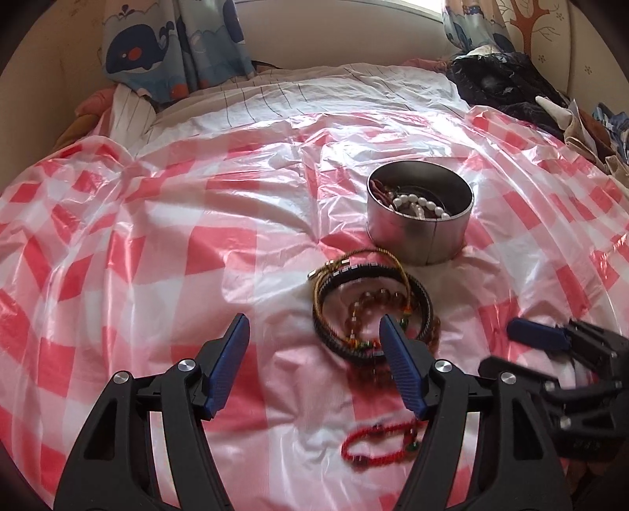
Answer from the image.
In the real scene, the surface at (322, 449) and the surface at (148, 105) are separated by 0.861 meters, point to point.
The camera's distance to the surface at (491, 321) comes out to 0.146 meters.
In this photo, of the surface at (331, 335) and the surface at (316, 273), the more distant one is the surface at (316, 273).
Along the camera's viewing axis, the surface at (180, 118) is 0.534 meters out.
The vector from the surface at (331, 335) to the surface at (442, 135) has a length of 0.401 meters.
